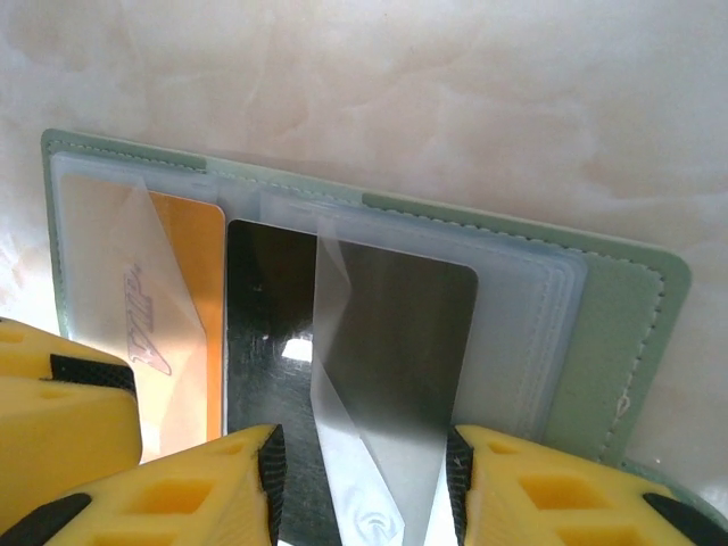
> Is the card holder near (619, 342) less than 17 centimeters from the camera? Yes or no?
yes
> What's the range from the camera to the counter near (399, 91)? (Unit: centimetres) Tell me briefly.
8.6 centimeters, roughly.
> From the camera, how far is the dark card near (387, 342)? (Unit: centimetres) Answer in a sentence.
The depth is 9.3 centimeters.
